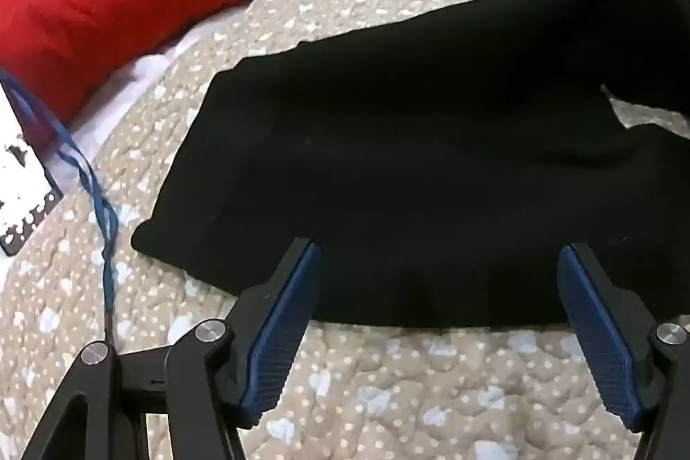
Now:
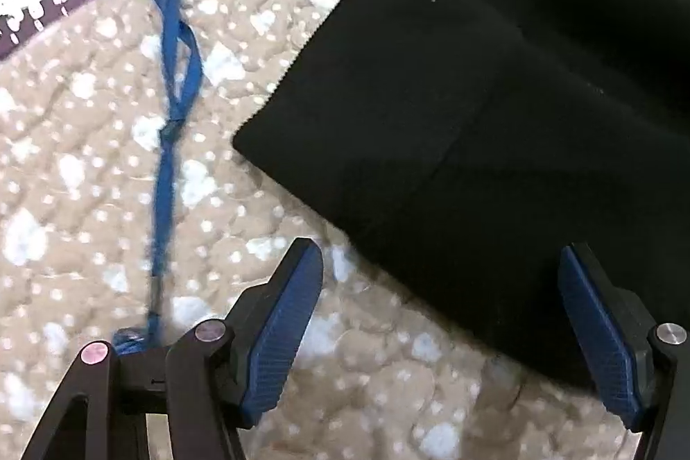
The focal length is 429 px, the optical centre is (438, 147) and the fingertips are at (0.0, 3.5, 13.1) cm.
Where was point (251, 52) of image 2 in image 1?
[140, 203]
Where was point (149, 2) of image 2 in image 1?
[87, 195]
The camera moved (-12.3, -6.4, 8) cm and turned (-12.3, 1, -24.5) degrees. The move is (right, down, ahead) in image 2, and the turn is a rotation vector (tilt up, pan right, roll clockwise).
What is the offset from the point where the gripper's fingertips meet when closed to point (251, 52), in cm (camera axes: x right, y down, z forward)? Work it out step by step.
In image 1: (140, 203)
Lens distortion: too large to triangulate
Depth ≈ 14.9 cm
Right of the camera ≈ -7.1 cm
Down from the camera ≈ -3.6 cm
Offset = (right, down, depth) − fingertips = (-7.1, -3.6, 14.9) − (0.0, 3.5, 13.1) = (-7.1, -7.1, 1.8) cm
Is that point where the fingertips would close? no
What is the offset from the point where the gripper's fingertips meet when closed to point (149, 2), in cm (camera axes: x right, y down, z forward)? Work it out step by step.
In image 1: (87, 195)
Lens distortion: too large to triangulate
Depth ≈ 14.2 cm
Right of the camera ≈ -12.1 cm
Down from the camera ≈ -6.1 cm
Offset = (right, down, depth) − fingertips = (-12.1, -6.1, 14.2) − (0.0, 3.5, 13.1) = (-12.1, -9.6, 1.1) cm
Is that point where the fingertips would close? no
